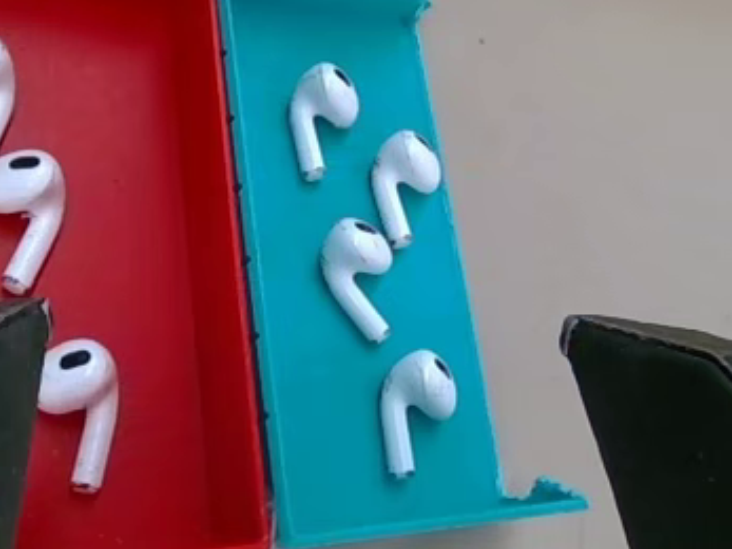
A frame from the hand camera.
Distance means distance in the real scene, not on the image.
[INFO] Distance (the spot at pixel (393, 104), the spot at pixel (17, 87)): 10.0cm
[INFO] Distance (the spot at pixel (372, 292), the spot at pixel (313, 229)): 2.2cm
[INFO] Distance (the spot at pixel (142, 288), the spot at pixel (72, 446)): 3.9cm
